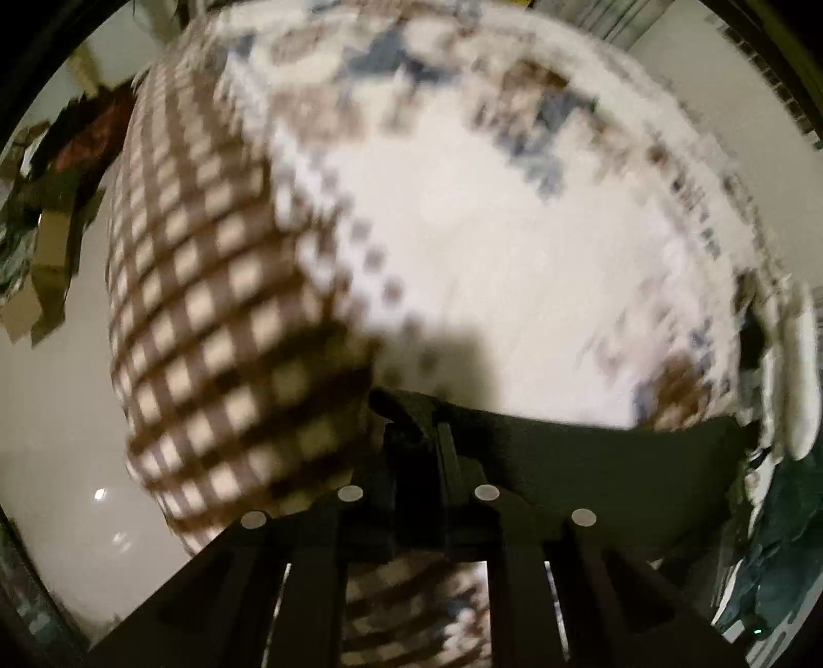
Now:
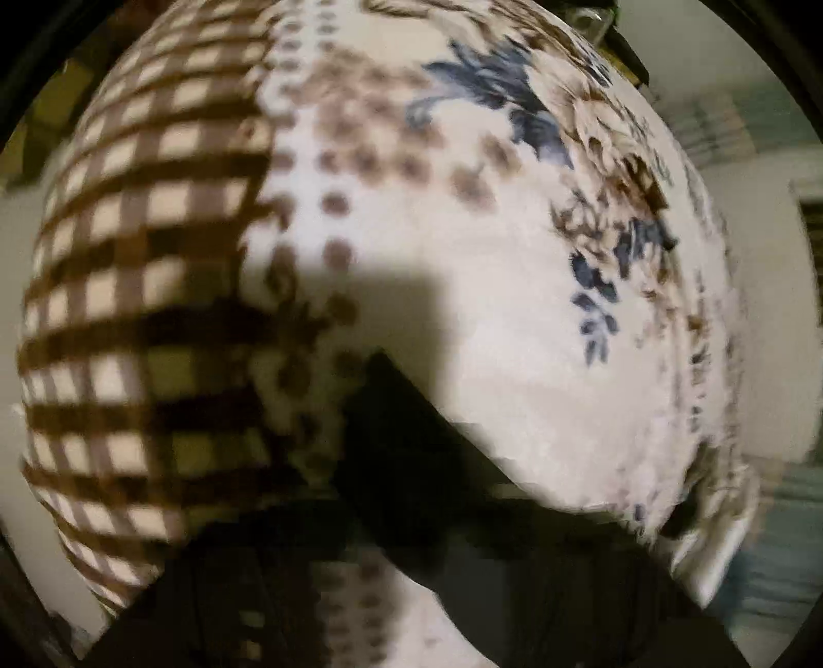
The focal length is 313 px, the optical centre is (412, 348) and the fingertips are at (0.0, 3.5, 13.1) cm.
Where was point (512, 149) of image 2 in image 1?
[415, 89]
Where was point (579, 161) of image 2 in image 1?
[473, 77]
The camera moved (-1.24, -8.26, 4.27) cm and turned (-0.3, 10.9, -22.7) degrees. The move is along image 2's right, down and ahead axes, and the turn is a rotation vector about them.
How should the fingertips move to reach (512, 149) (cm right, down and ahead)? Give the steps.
Same point in image 1: (415, 89)
Lens distortion: too large to triangulate
Depth: about 15.7 cm
Right of the camera: about 6.2 cm
Down from the camera: about -12.3 cm
Offset = (right, down, depth) - fingertips = (6.2, -12.3, 15.7) - (0.0, 3.5, 13.1) = (6.2, -15.8, 2.6) cm
Between the fingers? no
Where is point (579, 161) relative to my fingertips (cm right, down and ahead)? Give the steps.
Same point in image 1: (473, 77)
Lens distortion: too large to triangulate
Depth: about 18.2 cm
Right of the camera: about 12.8 cm
Down from the camera: about -14.2 cm
Offset = (right, down, depth) - fingertips = (12.8, -14.2, 18.2) - (0.0, 3.5, 13.1) = (12.8, -17.7, 5.1) cm
Between the fingers? no
